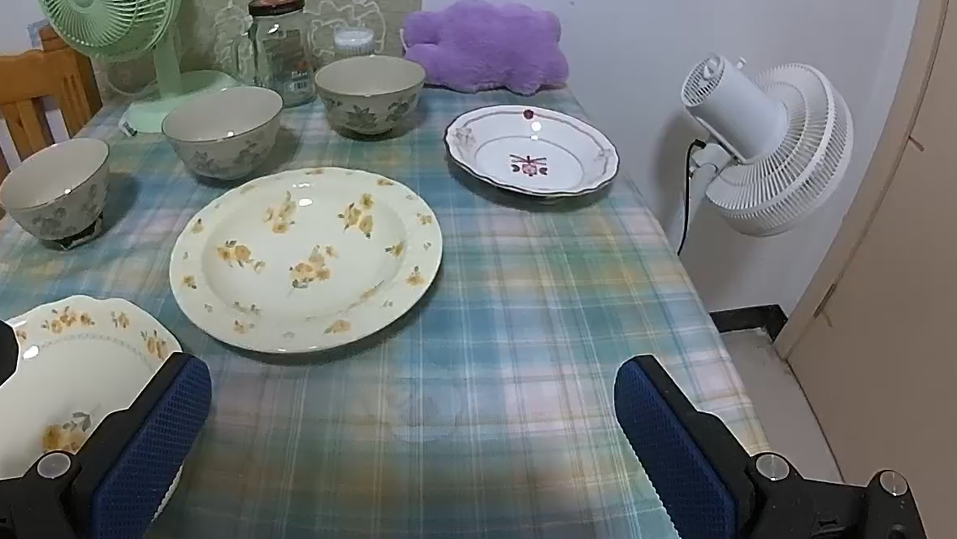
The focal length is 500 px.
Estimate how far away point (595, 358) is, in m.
0.317
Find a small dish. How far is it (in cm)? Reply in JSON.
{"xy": [354, 98], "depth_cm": 49.2}
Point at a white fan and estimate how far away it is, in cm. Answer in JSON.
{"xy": [778, 146], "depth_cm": 57.1}
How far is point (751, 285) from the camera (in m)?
1.086
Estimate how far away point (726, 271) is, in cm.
104.8
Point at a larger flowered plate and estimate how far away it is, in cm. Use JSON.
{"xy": [300, 260], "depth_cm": 39.0}
